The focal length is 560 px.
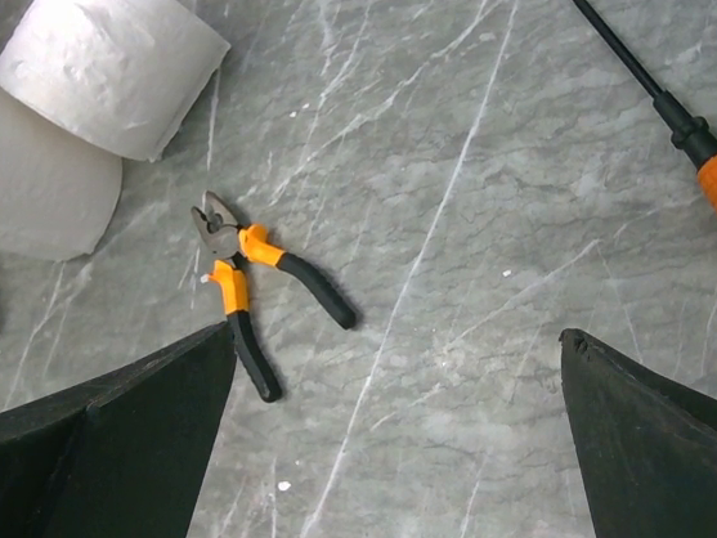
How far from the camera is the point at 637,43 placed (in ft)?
0.87

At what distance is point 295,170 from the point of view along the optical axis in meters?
0.36

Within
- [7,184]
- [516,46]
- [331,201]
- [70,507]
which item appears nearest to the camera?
[70,507]

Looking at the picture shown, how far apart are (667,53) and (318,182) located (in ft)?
0.67

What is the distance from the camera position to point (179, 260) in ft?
1.29

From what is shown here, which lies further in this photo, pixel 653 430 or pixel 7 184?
pixel 7 184

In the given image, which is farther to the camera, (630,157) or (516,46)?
(516,46)

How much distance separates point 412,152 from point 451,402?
140 millimetres

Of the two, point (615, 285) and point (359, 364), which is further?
point (359, 364)

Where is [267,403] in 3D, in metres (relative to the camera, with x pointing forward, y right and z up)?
(0.329, -0.052, -0.077)

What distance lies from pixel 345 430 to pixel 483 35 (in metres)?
0.23

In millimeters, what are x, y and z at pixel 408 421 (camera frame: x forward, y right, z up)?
(289, 27, -79)

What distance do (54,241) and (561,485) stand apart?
37.0 cm

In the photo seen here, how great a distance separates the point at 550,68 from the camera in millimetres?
285

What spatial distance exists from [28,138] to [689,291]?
391mm

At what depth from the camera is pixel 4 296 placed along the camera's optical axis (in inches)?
19.08

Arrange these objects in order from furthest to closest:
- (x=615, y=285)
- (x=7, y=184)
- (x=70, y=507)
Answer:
(x=7, y=184)
(x=615, y=285)
(x=70, y=507)

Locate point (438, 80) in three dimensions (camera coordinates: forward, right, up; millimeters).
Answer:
(319, 46, 109)

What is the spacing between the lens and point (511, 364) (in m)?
0.27

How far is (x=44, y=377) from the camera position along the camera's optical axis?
0.44m

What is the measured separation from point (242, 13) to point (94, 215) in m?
0.18

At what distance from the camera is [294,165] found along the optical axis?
1.178ft

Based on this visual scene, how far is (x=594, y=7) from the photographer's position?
0.28 meters
